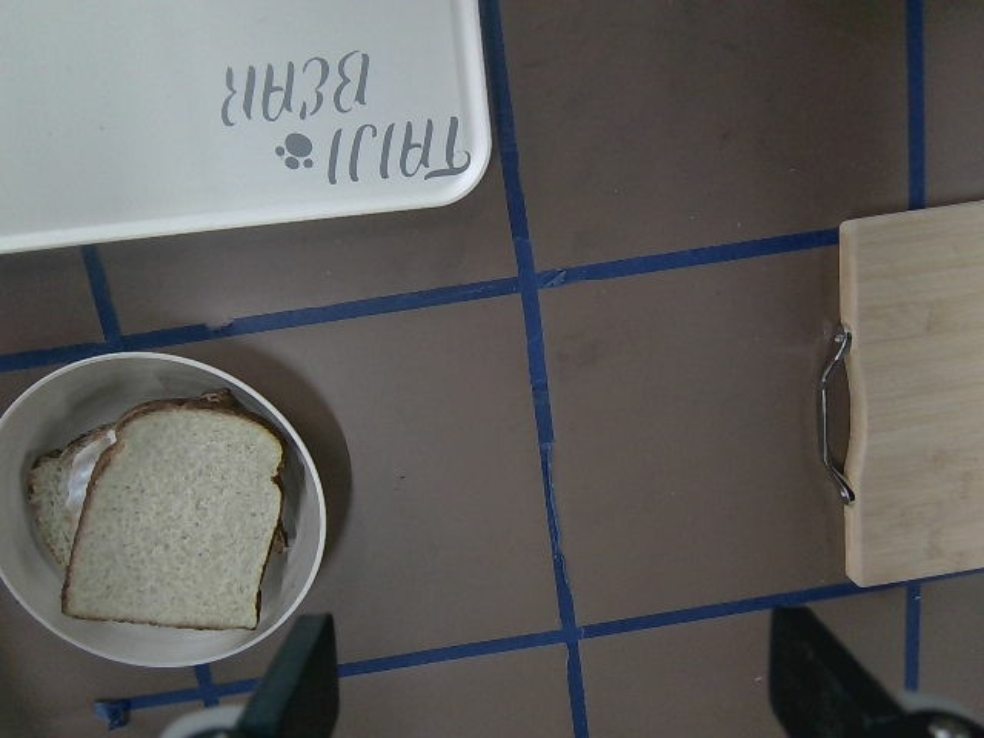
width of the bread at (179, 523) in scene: 10.4 cm.
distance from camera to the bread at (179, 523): 41.7 cm.
